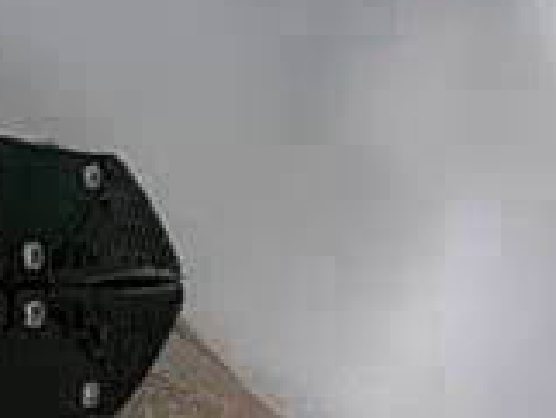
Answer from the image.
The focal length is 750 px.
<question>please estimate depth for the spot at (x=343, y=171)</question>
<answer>about 248 millimeters</answer>
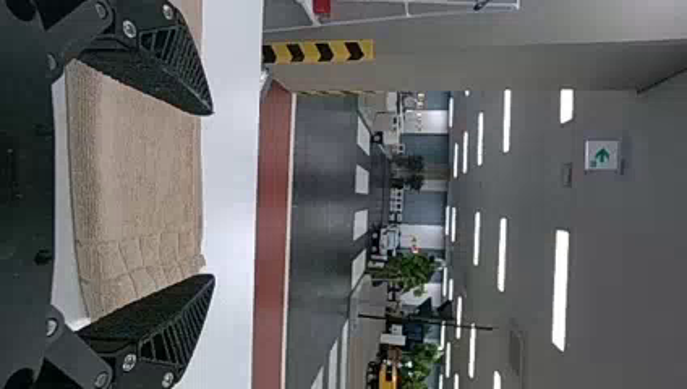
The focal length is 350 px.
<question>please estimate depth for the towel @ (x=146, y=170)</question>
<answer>about 335 millimeters</answer>
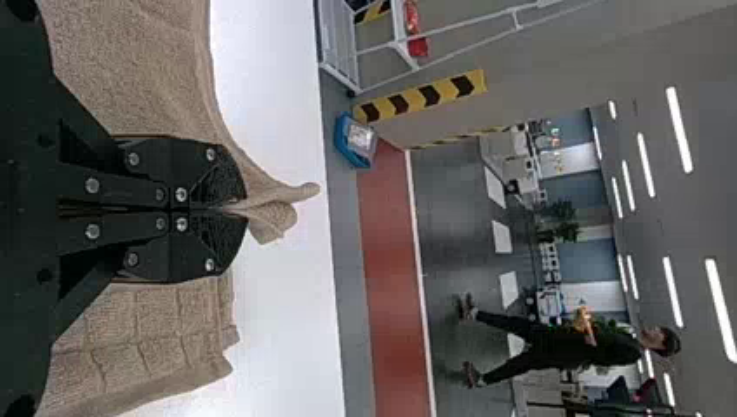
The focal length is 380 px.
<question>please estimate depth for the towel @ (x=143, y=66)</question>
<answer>about 254 millimeters</answer>
